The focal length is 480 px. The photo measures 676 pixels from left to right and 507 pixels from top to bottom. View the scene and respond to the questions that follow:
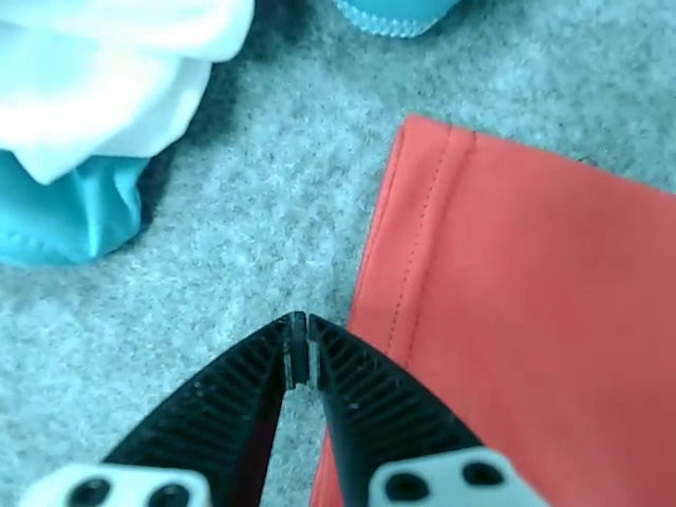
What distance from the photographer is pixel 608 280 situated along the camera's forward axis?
0.447 feet

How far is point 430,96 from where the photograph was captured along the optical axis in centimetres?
13.3

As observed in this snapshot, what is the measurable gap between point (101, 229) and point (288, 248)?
0.049 meters

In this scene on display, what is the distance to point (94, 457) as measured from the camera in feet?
0.471

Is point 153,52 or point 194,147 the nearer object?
point 153,52

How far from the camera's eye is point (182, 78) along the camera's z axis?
4.47 inches

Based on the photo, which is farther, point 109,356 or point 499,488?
point 109,356

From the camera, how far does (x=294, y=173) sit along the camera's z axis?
13.5cm

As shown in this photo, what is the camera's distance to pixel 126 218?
129 millimetres

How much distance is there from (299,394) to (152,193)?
7.2 centimetres

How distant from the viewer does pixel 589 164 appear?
135mm

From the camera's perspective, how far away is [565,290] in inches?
5.38

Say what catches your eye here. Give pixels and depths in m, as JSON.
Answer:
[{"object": "white cloth", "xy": [107, 74], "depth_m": 0.105}, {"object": "red shirt", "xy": [528, 318], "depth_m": 0.137}]

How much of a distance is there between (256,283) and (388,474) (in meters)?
0.074

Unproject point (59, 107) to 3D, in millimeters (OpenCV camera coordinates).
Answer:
(-56, -30, 102)

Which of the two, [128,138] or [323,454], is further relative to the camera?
[323,454]

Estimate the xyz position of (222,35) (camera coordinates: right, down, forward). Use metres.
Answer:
(-0.023, -0.047, 0.108)
